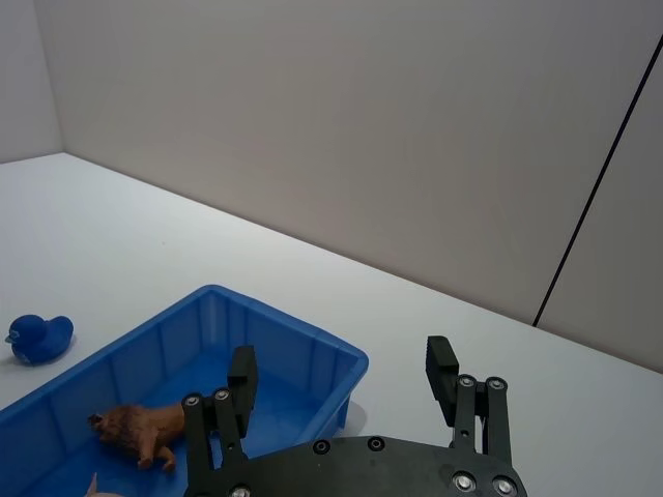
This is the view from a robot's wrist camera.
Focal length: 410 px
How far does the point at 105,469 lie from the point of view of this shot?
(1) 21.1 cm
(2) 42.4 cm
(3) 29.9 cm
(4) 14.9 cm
3
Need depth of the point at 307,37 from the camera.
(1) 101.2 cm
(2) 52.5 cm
2
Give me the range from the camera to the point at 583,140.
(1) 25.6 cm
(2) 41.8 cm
2
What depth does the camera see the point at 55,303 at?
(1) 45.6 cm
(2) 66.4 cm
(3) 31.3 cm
1
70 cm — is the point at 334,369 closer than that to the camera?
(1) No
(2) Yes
2
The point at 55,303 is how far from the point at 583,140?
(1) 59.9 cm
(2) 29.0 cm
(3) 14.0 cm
1
